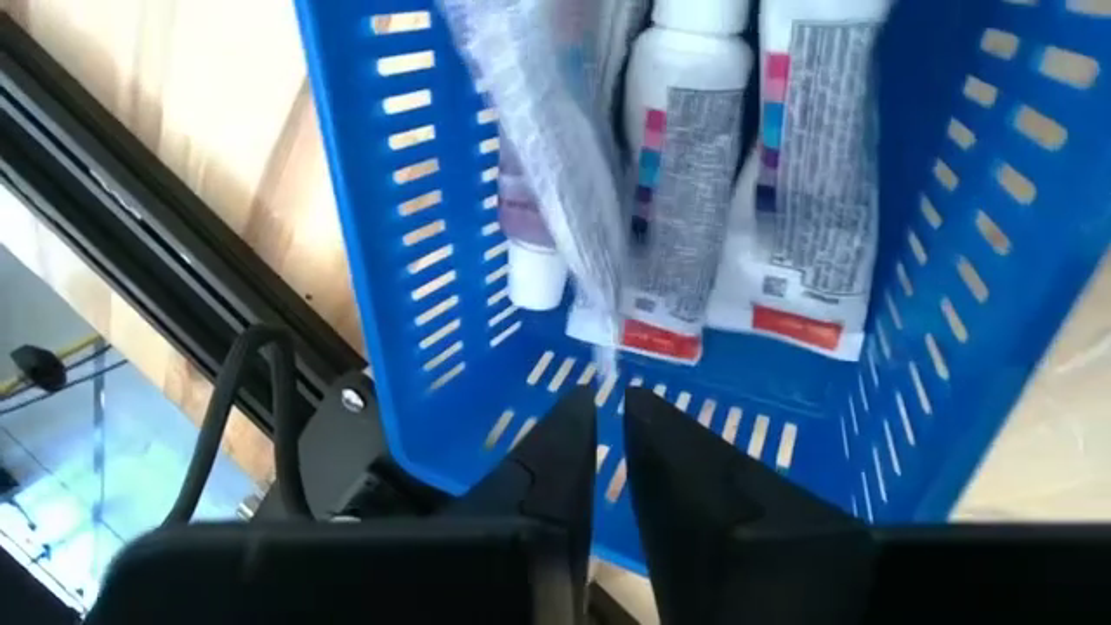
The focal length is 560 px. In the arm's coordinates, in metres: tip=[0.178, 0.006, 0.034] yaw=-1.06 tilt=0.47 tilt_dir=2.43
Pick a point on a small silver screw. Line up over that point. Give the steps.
Small silver screw: at (353, 400)
Going straight down, the gripper lands at: (669, 323)
Offset right in the picture ≈ -0.117 m
Offset up in the picture ≈ -0.061 m
Picture right, in the arm's axes = (cos(yaw), sin(yaw)) = (cos(-1.06), sin(-1.06)) = (0.489, -0.872)
Picture up, in the arm's axes = (-sin(yaw), cos(yaw)) = (0.872, 0.489)
Move = offset right * picture right + offset up * picture up = -0.117 * (0.489, -0.872) + (-0.061) * (0.872, 0.489) = (-0.110, 0.072) m
Target = tip + move = (0.178, 0.006) + (-0.110, 0.072) = (0.068, 0.078) m
Length of the move = sqrt((-0.110)^2 + 0.072^2) = 0.131 m
Already lined up (within 0.02 m)? 0.131 >= 0.02, so no
